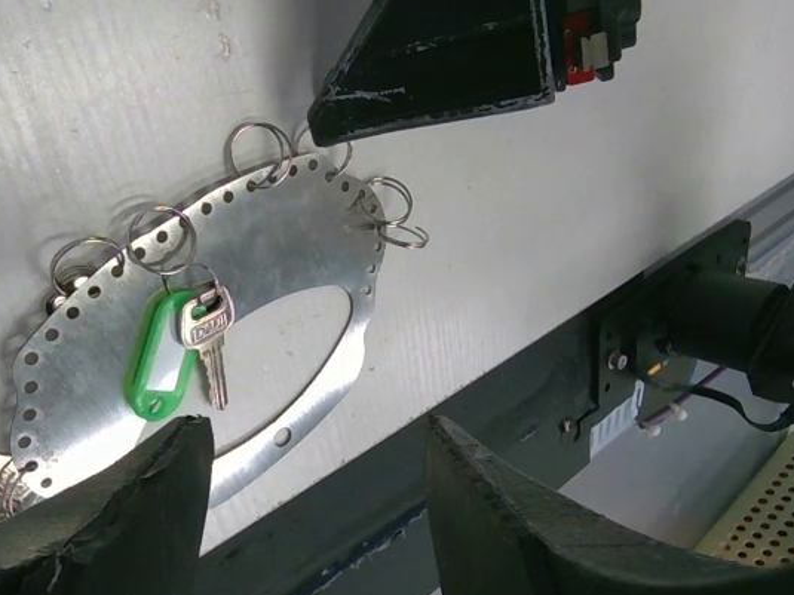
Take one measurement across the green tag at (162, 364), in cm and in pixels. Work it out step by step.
Actual span ~ 4.8 cm
Edges: (147, 418), (183, 291)
Span in the image = sqrt((183 - 147)**2 + (418 - 291)**2) = 132 px
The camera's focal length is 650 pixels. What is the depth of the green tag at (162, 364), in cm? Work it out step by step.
Depth = focal length * actual span / span in the image = 650 * 4.8 / 132 = 23.6 cm
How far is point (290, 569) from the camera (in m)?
0.314
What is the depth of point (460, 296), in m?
0.328
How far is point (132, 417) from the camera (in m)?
0.238
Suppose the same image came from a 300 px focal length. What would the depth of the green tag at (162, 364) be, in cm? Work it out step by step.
Depth = focal length * actual span / span in the image = 300 * 4.8 / 132 = 10.9 cm
